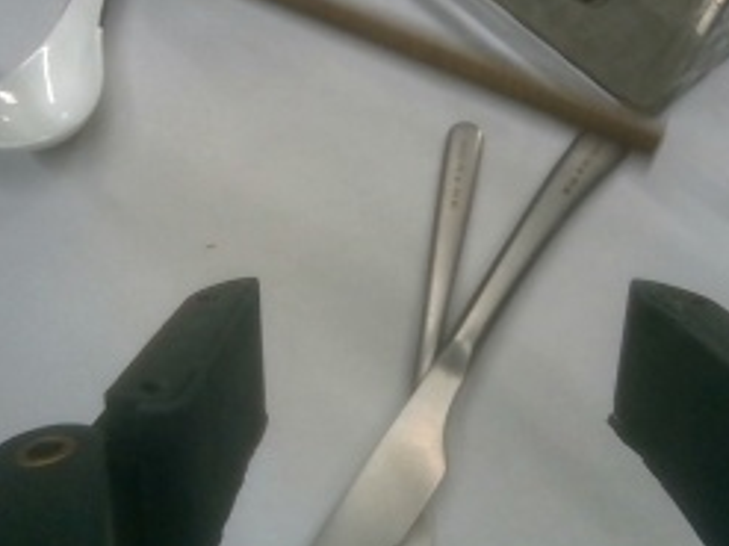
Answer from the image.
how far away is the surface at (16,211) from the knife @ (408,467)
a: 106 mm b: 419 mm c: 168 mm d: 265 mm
c

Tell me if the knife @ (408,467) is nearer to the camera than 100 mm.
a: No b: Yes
a

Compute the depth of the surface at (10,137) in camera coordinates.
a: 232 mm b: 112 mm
a

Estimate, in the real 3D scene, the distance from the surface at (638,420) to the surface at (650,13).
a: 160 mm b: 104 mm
a

